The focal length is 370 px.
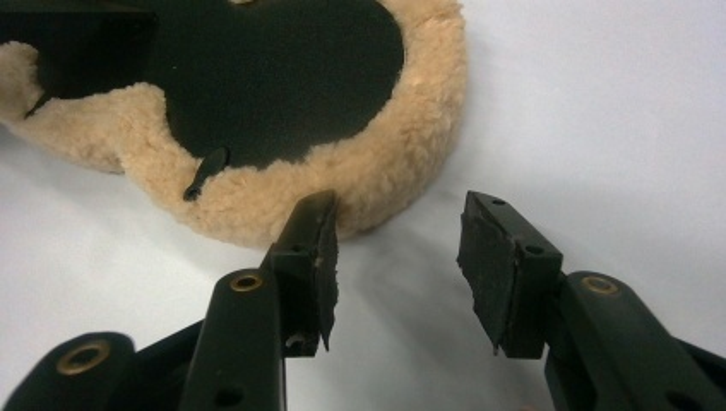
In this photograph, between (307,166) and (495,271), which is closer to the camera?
(495,271)

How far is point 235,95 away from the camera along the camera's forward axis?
0.131 m

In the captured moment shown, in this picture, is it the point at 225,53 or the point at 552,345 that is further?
the point at 225,53

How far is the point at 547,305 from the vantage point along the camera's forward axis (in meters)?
0.068

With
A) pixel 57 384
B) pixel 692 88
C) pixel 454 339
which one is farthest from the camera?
pixel 692 88

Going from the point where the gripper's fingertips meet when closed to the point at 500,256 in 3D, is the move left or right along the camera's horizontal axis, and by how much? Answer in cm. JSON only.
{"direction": "right", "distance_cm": 1.8}

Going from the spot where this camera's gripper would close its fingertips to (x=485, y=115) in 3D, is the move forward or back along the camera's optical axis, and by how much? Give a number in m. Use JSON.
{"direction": "forward", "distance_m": 0.029}

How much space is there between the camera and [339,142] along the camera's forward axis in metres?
0.113

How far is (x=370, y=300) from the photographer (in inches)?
4.63

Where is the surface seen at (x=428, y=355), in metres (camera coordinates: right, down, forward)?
(0.019, 0.044, 0.107)

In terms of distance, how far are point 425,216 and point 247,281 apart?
2.88 inches

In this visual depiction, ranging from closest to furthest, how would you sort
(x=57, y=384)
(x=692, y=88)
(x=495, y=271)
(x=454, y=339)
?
(x=57, y=384) < (x=495, y=271) < (x=454, y=339) < (x=692, y=88)

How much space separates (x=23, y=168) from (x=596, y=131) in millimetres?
247

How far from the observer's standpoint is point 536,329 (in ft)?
0.229

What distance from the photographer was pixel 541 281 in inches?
2.62

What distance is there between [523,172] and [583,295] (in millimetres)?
75

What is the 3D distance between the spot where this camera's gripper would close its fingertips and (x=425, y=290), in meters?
0.023

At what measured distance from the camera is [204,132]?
4.91 inches

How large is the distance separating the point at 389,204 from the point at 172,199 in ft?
0.218

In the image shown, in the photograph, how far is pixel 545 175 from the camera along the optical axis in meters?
0.126

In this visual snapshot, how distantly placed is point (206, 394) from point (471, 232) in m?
0.065

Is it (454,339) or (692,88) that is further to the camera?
(692,88)

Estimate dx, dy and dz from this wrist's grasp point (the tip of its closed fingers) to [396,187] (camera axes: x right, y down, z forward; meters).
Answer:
(0.001, -0.012, -0.005)

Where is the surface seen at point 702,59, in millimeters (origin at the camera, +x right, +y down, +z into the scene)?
(124, -53, 135)

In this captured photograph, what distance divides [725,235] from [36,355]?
0.737 ft

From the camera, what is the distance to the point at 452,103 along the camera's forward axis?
0.370 ft

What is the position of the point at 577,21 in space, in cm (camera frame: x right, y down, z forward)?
(9.0, -7.7, 15.4)
